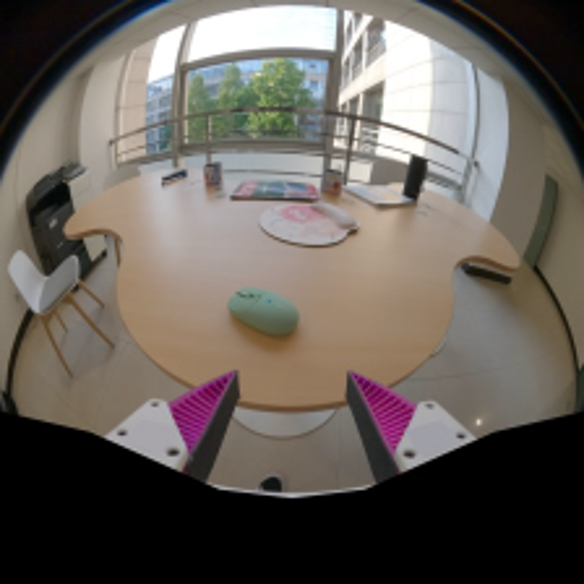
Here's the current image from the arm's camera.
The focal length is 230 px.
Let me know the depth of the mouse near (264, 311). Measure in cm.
about 29.1 cm

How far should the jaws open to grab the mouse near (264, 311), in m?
about 0.053 m

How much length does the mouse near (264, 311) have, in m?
about 0.099 m

